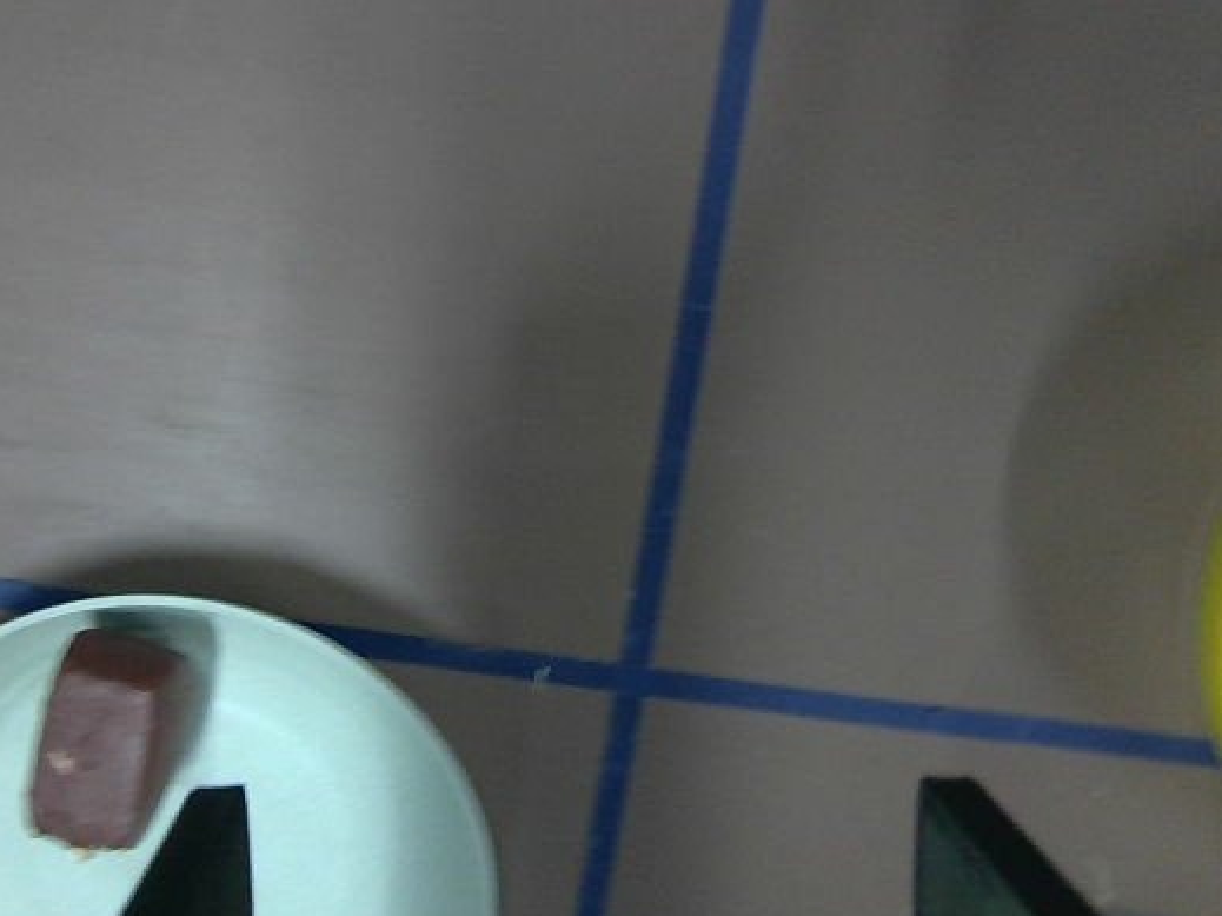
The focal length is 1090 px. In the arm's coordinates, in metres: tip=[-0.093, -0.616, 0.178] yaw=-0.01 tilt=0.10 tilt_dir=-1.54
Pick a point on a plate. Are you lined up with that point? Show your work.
Plate: at (373, 860)
Spot straight below the gripper: (528, 485)
Offset right in the image: about -0.052 m
Offset up in the image: about -0.125 m
Image right, in the arm's axes = (cos(yaw), sin(yaw)) = (cos(-0.01), sin(-0.01)) = (1.000, -0.010)
Image up, in the arm's axes = (-sin(yaw), cos(yaw)) = (0.010, 1.000)
Move = offset right * image right + offset up * image up = -0.052 * (1.000, -0.010) + (-0.125) * (0.010, 1.000) = (-0.053, -0.124) m
Goal = tip + move = (-0.093, -0.616) + (-0.053, -0.124) = (-0.146, -0.740) m
Distance to move = sqrt((-0.053)^2 + (-0.124)^2) = 0.135 m
Lined up (within 0.02 m)? 0.135 >= 0.02, so no
